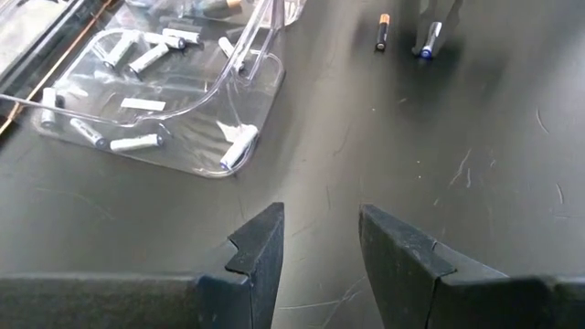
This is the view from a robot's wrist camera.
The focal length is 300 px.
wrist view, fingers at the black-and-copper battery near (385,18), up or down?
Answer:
Up.
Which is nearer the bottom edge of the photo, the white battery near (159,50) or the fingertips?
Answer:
The fingertips.
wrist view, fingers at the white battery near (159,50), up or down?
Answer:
Up.
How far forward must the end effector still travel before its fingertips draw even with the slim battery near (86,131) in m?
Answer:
0.171 m.
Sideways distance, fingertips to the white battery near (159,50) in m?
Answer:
Left: 0.155 m.
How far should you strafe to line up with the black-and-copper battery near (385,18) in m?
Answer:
Right: 0.087 m.
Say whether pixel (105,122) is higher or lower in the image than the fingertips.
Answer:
Higher.
